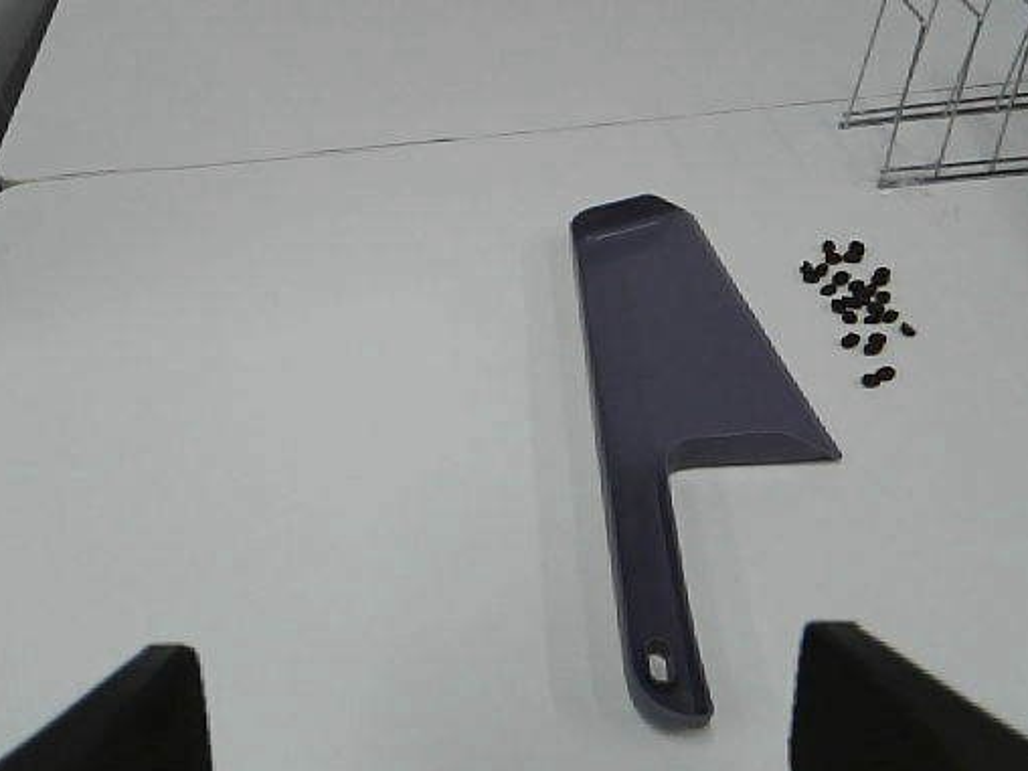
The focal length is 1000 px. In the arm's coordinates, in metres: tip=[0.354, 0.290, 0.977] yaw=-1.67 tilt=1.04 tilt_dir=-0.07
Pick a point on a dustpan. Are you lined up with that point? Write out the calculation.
Dustpan: pixel (697, 363)
Where the gripper would land if lowered vertically: below the picture
Error right in the picture ≈ 0.100 m
Error up in the picture ≈ 0.287 m
Picture right, in the arm's axes = (cos(yaw), sin(yaw)) = (cos(-1.67), sin(-1.67)) = (-0.099, -0.995)
Picture up, in the arm's axes = (-sin(yaw), cos(yaw)) = (0.995, -0.099)
Move = error right × picture right + error up × picture up = 0.100 × (-0.099, -0.995) + 0.287 × (0.995, -0.099) = (0.276, -0.128) m
Target = tip + move = (0.354, 0.290) + (0.276, -0.128) = (0.630, 0.162) m
Distance to move = √(0.276² + (-0.128)²) = 0.304 m
Lined up (within 0.02 m)? 0.304 ≥ 0.02, so no
